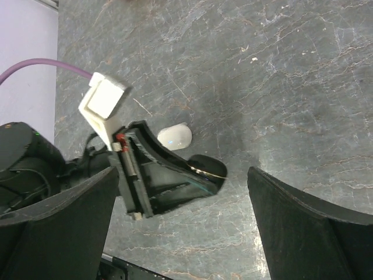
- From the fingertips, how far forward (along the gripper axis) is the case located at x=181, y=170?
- Roughly 0.059 metres.
